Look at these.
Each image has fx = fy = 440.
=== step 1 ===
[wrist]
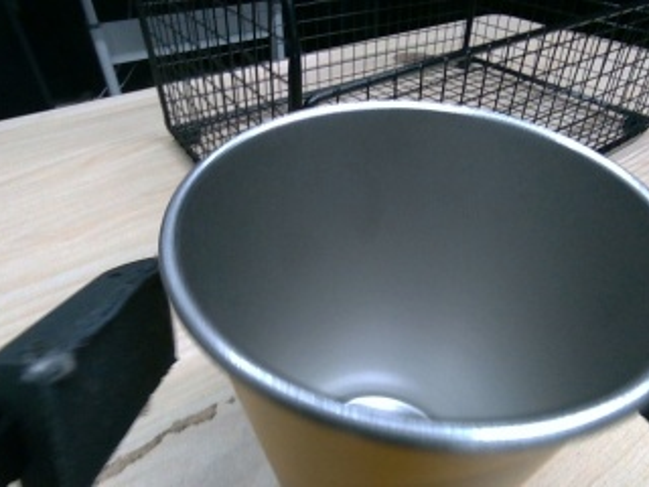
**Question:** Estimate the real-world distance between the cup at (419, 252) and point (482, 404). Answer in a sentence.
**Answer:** The cup at (419, 252) and point (482, 404) sit about 4.7 centimetres from each other.

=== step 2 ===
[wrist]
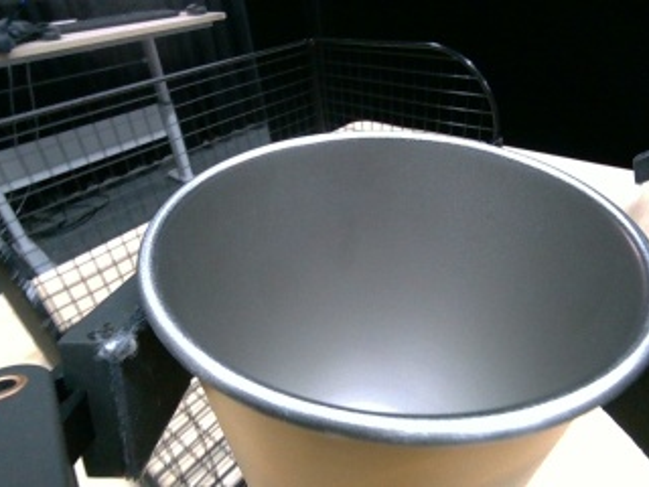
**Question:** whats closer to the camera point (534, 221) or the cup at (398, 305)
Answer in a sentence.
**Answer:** When point (534, 221) and the cup at (398, 305) are compared by distance to the camera, the closer is point (534, 221).

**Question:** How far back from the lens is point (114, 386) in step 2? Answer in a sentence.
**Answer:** The range from the camera to point (114, 386) in step 2 is 6.4 centimetres.

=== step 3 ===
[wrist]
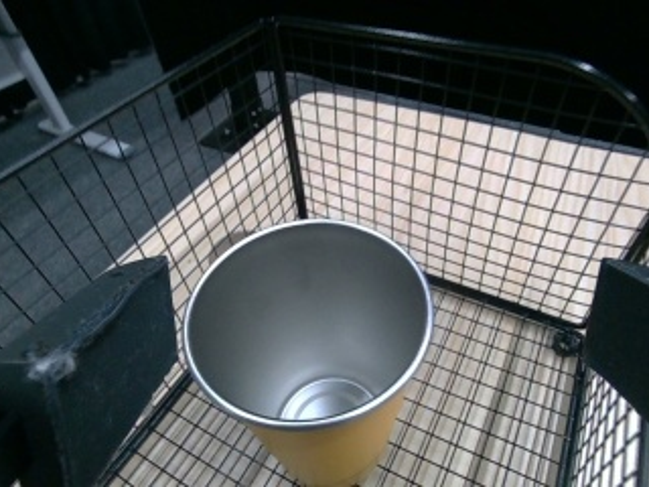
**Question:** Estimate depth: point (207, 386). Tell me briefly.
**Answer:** The z-distance from the camera to point (207, 386) is 13.3 centimetres.

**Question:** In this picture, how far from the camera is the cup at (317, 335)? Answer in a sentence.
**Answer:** Measured from the camera, the cup at (317, 335) is 22.8 centimetres away.

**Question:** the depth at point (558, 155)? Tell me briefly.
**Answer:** Looking through the camera, point (558, 155) is about 39.8 centimetres away.

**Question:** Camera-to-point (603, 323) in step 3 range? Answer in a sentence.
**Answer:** Relative to the camera, point (603, 323) in step 3 sits at a depth of 8.5 centimetres.

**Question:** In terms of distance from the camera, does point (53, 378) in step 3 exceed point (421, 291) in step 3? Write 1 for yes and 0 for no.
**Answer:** 0

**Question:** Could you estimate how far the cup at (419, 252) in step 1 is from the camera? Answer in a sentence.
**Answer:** Looking through the camera, the cup at (419, 252) in step 1 is about 12.7 centimetres away.

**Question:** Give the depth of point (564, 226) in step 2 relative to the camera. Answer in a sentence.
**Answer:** The range from the camera to point (564, 226) in step 2 is 8.1 centimetres.

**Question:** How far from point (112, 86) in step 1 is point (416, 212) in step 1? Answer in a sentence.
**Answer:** The distance of point (416, 212) in step 1 from point (112, 86) in step 1 is about 197.3 centimetres.

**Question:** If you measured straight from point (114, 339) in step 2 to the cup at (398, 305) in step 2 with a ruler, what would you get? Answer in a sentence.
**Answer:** Measured point to point, point (114, 339) in step 2 and the cup at (398, 305) in step 2 are 7.6 centimetres apart.

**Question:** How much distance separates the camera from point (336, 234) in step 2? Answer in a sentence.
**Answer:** Measured from the camera, point (336, 234) in step 2 is 11.0 centimetres away.

